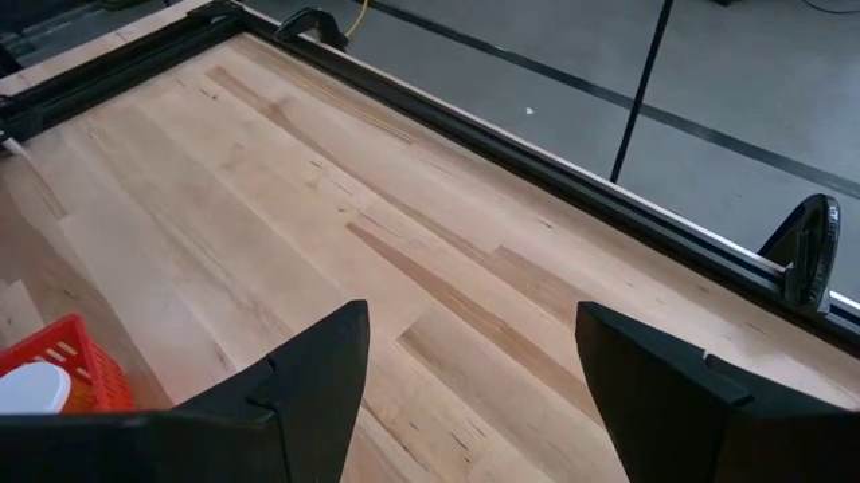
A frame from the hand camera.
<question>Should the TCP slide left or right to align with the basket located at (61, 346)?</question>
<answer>left</answer>
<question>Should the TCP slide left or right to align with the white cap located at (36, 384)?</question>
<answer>left</answer>
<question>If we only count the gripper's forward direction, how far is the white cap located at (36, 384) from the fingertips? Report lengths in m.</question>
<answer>0.101</answer>
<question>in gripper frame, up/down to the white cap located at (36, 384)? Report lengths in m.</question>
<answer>down by 0.103</answer>
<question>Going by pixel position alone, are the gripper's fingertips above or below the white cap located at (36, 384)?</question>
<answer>above</answer>
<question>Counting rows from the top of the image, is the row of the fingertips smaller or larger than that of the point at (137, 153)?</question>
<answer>larger</answer>
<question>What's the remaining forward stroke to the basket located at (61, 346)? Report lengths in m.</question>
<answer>0.139</answer>
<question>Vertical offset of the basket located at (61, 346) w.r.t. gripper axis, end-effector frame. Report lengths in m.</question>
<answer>down by 0.105</answer>
